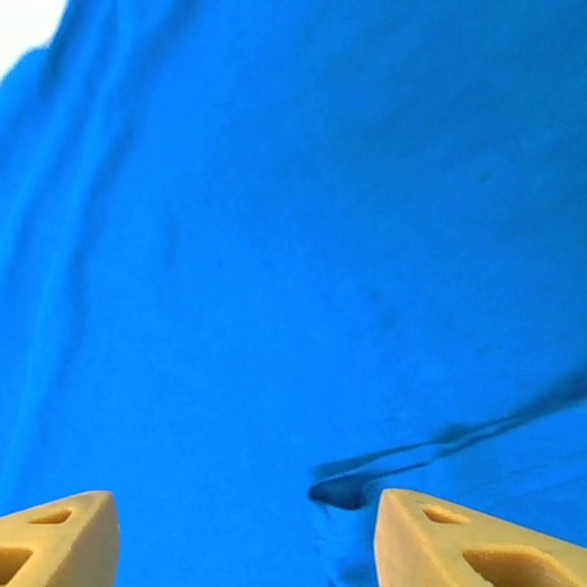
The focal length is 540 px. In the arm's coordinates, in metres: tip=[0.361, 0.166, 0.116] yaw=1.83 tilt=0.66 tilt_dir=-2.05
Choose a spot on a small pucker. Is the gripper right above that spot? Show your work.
Small pucker: at (347, 489)
Spot straight below the gripper: (400, 412)
Gap right in the picture ≈ -0.019 m
Gap up in the picture ≈ -0.030 m
Picture right, in the arm's axes = (cos(yaw), sin(yaw)) = (cos(1.83), sin(1.83)) = (-0.256, 0.967)
Picture up, in the arm's axes = (-sin(yaw), cos(yaw)) = (-0.967, -0.256)
Move = gap right × picture right + gap up × picture up = -0.019 × (-0.256, 0.967) + (-0.030) × (-0.967, -0.256) = (0.034, -0.011) m
New position = tip + move = (0.361, 0.166) + (0.034, -0.011) = (0.395, 0.155) m
Length of the move = √(0.034² + (-0.011)²) = 0.036 m
Lined up (within 0.02 m)? 0.036 ≥ 0.02, so no
